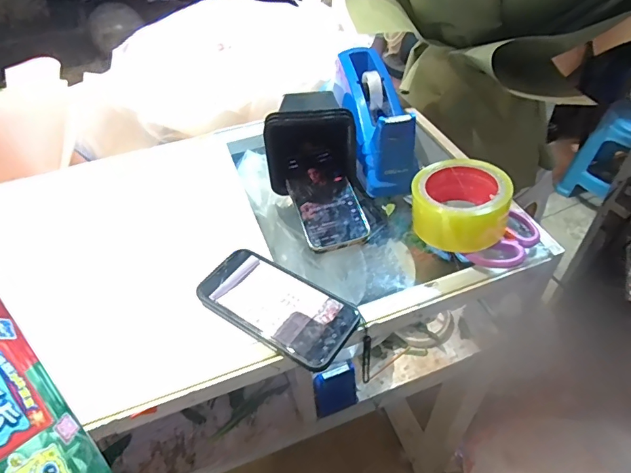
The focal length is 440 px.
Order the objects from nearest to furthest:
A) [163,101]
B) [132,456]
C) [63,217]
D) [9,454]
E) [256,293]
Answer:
[9,454] < [256,293] < [132,456] < [63,217] < [163,101]

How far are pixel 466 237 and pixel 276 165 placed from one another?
23.7 centimetres

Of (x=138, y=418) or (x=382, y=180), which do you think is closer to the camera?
(x=138, y=418)

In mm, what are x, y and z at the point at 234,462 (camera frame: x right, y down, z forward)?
(-91, 256, 501)

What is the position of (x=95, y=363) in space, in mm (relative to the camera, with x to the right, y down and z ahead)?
(-208, 120, 424)

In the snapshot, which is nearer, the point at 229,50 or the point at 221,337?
the point at 221,337

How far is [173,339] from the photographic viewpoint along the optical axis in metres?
0.454

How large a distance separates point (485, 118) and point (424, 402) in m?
0.683

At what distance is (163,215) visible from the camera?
0.599 metres

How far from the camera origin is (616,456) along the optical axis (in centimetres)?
82.7

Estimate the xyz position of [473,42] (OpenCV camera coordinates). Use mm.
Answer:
(241, -295, 659)

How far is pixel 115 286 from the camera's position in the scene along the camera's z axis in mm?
506

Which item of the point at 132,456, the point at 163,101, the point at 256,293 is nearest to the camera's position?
the point at 256,293

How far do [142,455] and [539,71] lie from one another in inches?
29.22

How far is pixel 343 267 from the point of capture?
0.522 meters

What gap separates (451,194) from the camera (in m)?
0.514

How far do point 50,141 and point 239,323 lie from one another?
75.6 cm

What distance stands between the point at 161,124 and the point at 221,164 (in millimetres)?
273

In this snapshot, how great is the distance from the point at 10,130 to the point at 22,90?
78 mm

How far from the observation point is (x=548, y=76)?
64.8 centimetres

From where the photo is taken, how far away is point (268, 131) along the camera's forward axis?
1.676ft

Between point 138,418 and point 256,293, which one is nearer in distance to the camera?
point 138,418

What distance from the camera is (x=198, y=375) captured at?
1.346 feet
